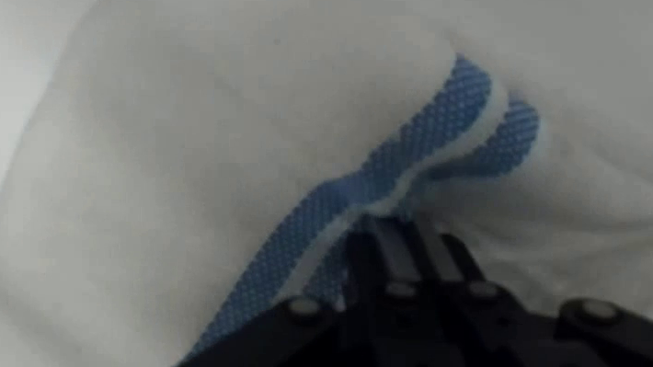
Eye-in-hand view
Prompt: Tell me the distance from the viewpoint to the spot at [383, 64]. (Unit: mm) A rough figure will do. Answer in JSON.
Response: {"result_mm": 158}

Prompt: How far does the camera sit from the cloth at [144, 222]? (Unit: mm) A rough figure will do. Answer in JSON.
Response: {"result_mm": 177}

Prompt: is the spot at [314, 61] nearer to camera compared to the spot at [246, 352]
Answer in JSON.
Response: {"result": false}

Prompt: Would you say the spot at [449, 75] lies more than 380 mm from where the camera is? Answer in JSON.
Response: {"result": false}

Prompt: The spot at [245, 357] vs the spot at [581, 221]: is the first one nearer the camera? Answer in JSON.
Response: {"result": true}

